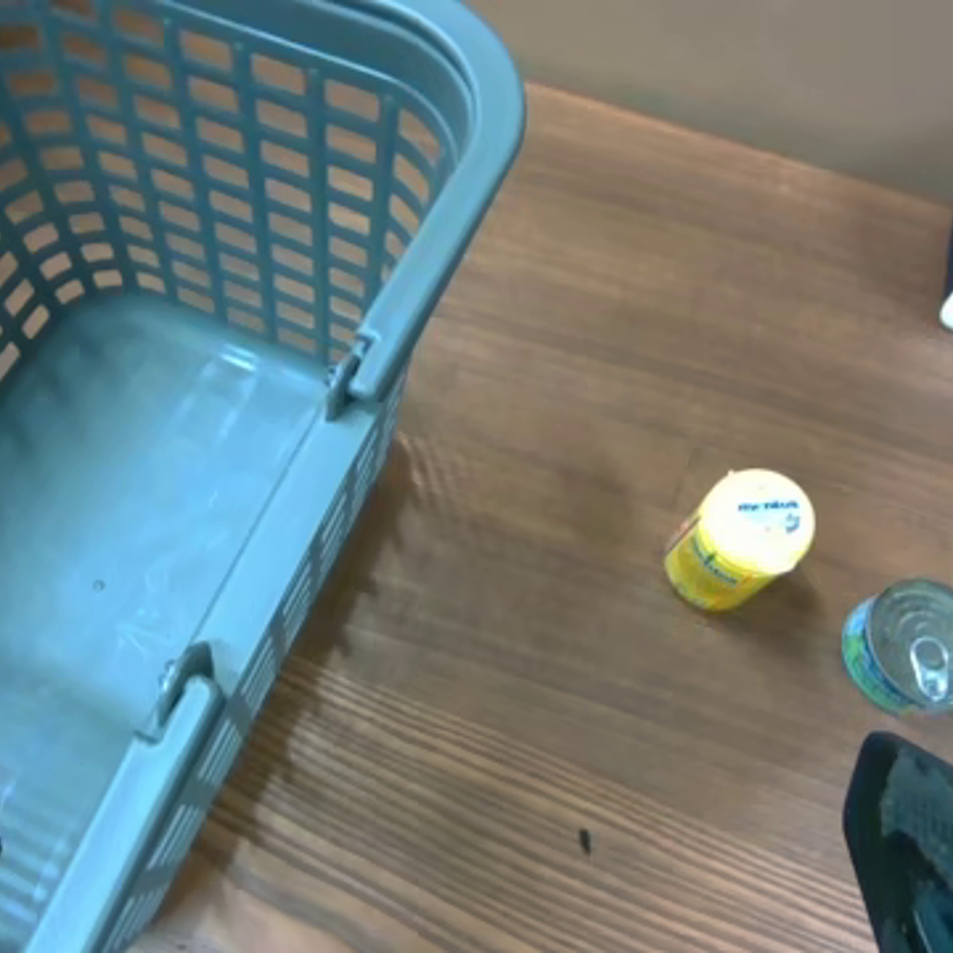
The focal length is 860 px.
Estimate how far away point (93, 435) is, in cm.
51.6
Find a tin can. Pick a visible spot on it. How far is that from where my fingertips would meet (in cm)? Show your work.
Where the fingertips would meet: pixel (411, 782), depth: about 9.5 cm
Tin can: pixel (922, 647), depth: about 47.9 cm
Forward = object depth - fingertip depth = 47.9 - 9.5 = 38.4 cm
Right of the fingertips: about 28.4 cm
Down from the fingertips: about 6.1 cm
Distance = sqrt(forward^2 + right^2 + down^2) = sqrt(38.4^2 + 28.4^2 + 6.1^2) = 48.1 cm
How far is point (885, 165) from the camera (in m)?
0.673
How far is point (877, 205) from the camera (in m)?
0.660
